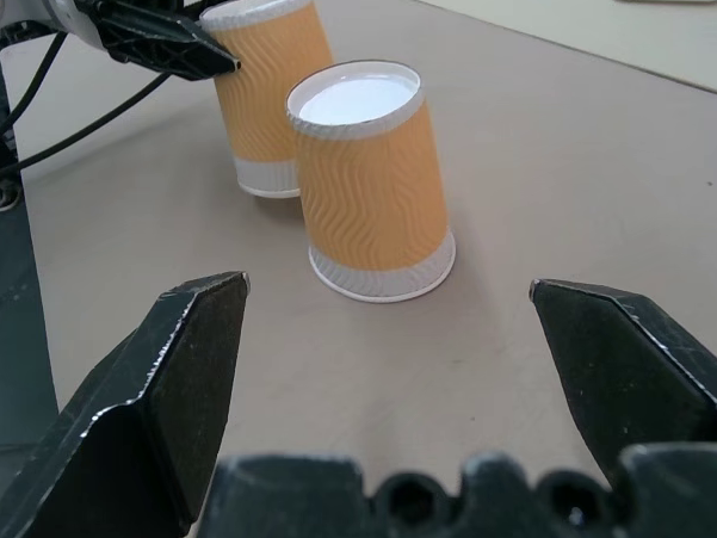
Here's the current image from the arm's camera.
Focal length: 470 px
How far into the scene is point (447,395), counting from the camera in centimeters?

18 centimetres

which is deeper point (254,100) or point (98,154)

Point (98,154)

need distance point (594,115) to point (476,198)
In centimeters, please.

11 centimetres

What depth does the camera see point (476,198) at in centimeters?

25 centimetres

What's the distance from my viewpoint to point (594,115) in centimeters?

28 centimetres

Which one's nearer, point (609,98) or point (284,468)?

Point (284,468)

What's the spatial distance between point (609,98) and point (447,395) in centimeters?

23 centimetres

